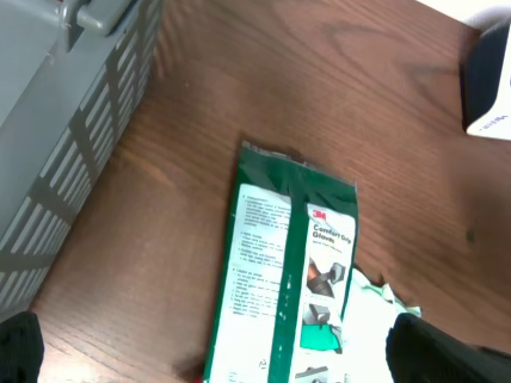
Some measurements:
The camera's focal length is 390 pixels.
1. I need the offset from my fingertips to the packet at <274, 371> along my own left/right, up/down and forward/back axes.
About 0.053 m right, 0.204 m down and 0.158 m forward.
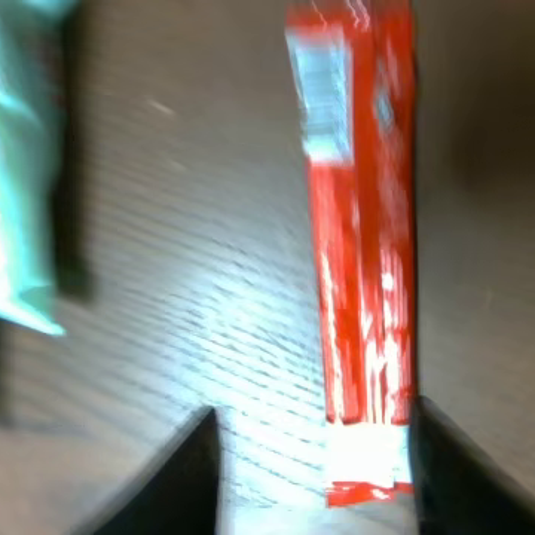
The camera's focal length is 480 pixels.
2. I need the offset from my fingertips to the red packet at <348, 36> along my own left/right, up/down and forward/back axes.
About 0.012 m right, 0.074 m up and 0.072 m forward.
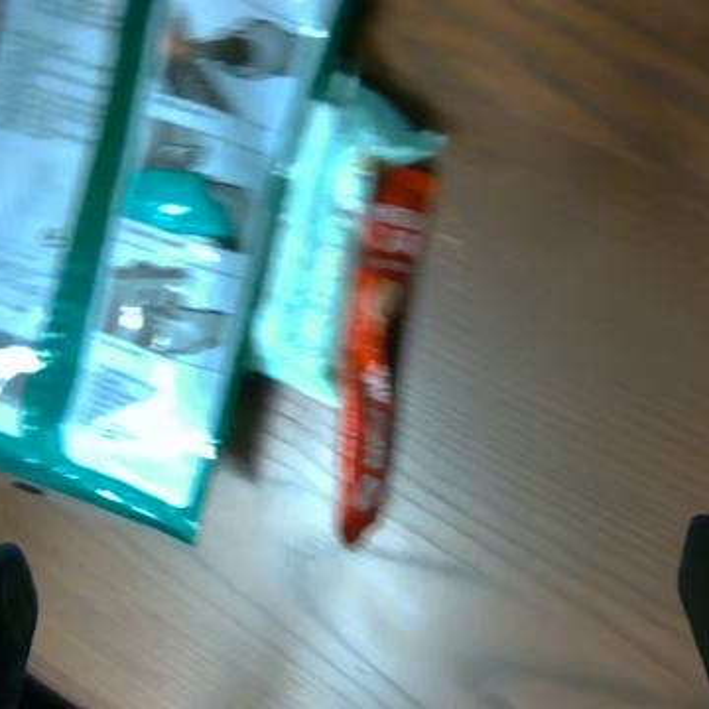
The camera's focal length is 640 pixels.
3. I need the offset from my fingertips to the red packet at <406, 184> along my own left/right, up/down and forward/back axes.
About 0.024 m right, 0.028 m up and 0.176 m forward.
